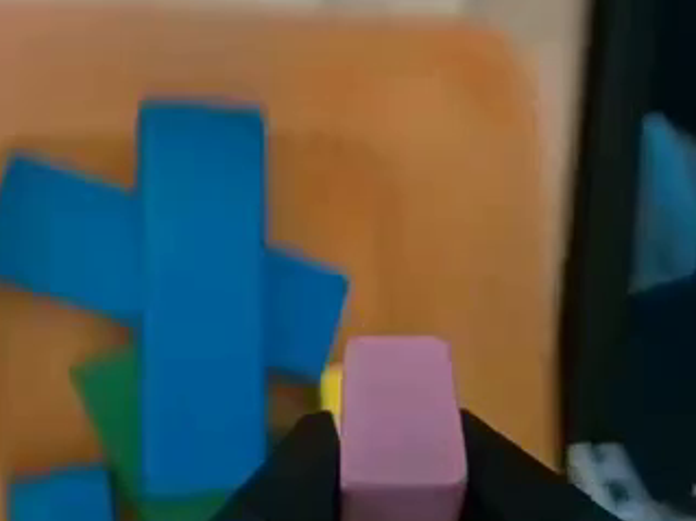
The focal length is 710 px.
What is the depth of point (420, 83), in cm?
19.9
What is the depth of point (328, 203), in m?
0.191
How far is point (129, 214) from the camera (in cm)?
16.3
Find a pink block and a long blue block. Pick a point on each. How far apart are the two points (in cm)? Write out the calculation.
Pink block: pixel (404, 437), depth ≈ 8.6 cm
Long blue block: pixel (199, 140), depth ≈ 15.0 cm
Difference in the image plane ≈ 6.3 cm
Depth difference = 15.0 − 8.6 = 6.4 cm
Straight-line distance = √(difference in the image plane² + depth difference²) = √(6.3² + 6.4²) = 9.0 cm
